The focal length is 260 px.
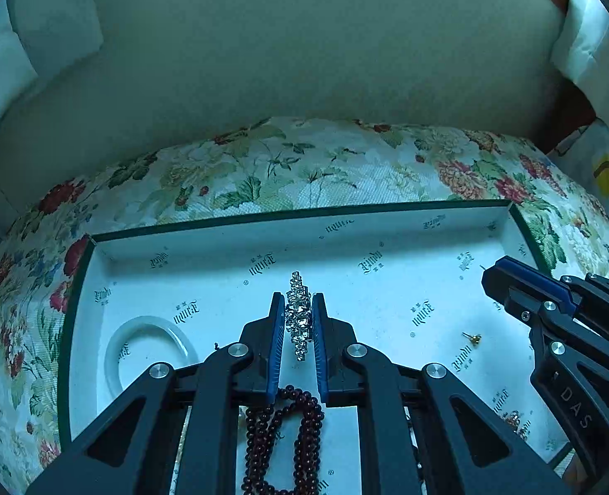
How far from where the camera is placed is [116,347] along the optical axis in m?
0.127

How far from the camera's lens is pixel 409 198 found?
216mm

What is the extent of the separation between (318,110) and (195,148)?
0.186 metres

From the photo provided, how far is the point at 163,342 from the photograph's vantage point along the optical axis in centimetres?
13.6

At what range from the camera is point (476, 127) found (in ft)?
1.246

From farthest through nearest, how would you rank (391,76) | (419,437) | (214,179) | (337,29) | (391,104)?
(391,104), (391,76), (337,29), (214,179), (419,437)

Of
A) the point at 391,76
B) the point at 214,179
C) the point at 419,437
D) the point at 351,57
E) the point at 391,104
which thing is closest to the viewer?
the point at 419,437

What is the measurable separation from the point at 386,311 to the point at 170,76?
0.350 meters

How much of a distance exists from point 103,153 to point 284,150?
279 mm

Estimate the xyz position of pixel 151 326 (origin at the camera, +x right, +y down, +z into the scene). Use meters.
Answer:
(-0.096, 0.050, 0.136)

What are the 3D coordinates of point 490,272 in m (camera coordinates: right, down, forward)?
(0.103, 0.014, 0.114)

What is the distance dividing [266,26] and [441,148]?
26.8cm

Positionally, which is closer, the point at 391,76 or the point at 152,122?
the point at 152,122

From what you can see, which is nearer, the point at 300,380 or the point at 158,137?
the point at 300,380

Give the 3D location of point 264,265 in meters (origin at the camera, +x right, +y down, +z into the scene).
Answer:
(-0.026, 0.012, 0.166)

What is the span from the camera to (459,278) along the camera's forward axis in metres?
0.160

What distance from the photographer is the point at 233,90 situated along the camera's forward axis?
0.283 meters

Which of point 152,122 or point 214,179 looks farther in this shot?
point 152,122

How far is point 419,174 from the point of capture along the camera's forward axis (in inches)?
9.33

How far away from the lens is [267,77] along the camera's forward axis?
0.915ft

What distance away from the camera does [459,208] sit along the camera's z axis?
15.7 cm

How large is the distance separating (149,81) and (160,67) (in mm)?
23

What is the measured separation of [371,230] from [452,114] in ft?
1.243
